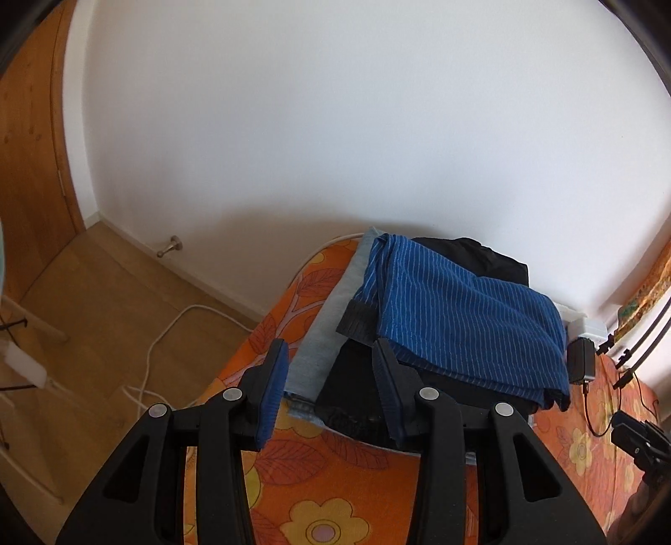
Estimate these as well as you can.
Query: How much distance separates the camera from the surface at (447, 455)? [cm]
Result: 4.8 cm
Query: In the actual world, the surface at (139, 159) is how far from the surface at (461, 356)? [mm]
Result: 839 mm
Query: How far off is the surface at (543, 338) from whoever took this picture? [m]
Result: 0.178 m
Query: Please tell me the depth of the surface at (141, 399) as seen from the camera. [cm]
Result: 44.1 cm
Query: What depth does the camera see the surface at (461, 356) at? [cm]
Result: 18.8 cm
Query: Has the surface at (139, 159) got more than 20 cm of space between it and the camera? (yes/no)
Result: Yes
